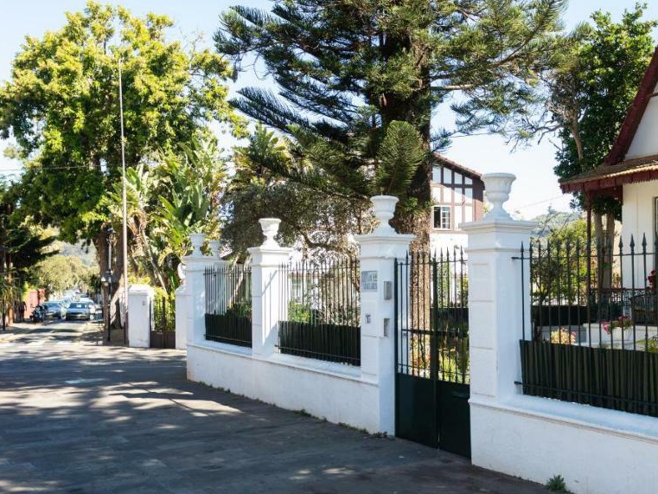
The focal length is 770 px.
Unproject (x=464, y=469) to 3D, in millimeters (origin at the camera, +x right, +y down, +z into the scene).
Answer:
(1281, 2103, 7148)

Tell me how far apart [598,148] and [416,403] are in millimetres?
16390

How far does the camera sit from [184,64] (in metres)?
34.1

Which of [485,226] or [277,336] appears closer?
[485,226]

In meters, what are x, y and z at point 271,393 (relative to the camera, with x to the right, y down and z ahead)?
(-0.83, 2.12, 11.30)

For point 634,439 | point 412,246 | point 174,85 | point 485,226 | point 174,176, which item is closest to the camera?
point 634,439

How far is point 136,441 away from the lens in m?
9.04

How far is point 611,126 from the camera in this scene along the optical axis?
2208 centimetres

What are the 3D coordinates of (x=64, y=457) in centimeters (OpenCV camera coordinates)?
(-273, 220, 834)

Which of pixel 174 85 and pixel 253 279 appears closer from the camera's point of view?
pixel 253 279

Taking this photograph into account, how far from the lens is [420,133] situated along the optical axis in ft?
42.4

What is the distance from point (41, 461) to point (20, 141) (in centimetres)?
2950

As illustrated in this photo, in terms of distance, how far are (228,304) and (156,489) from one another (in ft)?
21.1

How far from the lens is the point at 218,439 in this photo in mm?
8971

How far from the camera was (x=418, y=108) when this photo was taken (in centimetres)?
1293

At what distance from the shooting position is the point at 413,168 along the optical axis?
39.6 feet

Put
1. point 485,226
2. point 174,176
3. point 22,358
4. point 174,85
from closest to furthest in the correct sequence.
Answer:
point 485,226 → point 22,358 → point 174,176 → point 174,85

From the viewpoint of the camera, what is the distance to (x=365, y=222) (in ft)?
66.0

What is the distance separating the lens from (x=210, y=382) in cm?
1368

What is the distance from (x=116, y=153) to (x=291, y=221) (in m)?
15.9

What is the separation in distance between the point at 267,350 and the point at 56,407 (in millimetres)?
3215

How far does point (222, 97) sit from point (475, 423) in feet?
98.2

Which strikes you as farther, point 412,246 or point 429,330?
point 412,246
